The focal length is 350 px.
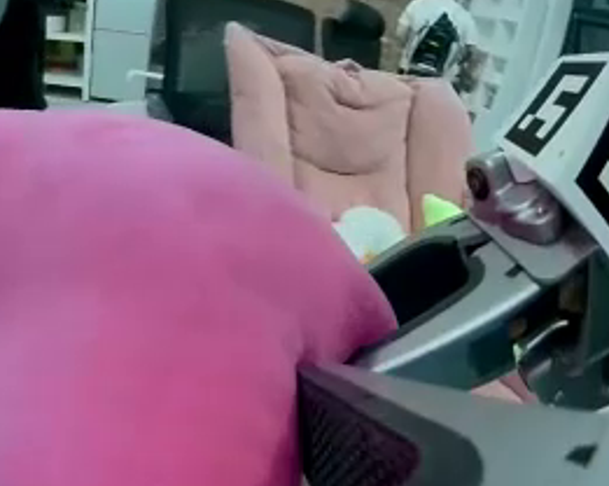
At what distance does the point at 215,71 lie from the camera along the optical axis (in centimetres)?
93.5

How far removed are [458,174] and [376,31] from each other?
4.574 ft

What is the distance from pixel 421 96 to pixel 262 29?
0.510 m

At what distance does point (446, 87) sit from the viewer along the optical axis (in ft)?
2.924

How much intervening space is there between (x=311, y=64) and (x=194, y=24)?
17.65 inches

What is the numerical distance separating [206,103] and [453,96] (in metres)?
0.651

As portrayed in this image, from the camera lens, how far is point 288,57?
66.5 centimetres

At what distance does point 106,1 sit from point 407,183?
9.707 feet

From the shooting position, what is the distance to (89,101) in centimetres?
267.2

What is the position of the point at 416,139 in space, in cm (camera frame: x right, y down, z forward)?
(27.4, -23.6, 87.2)

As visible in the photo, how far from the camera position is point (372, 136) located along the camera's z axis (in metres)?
0.787

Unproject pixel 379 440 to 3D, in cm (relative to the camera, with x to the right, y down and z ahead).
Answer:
(2.2, 5.1, 9.5)

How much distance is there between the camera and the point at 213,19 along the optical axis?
0.898 meters

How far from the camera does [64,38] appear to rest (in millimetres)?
2370

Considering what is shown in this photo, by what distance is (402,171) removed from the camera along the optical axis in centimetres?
87.6

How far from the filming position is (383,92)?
784 mm

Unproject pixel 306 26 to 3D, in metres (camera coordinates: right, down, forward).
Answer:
(0.051, -0.674, 1.050)
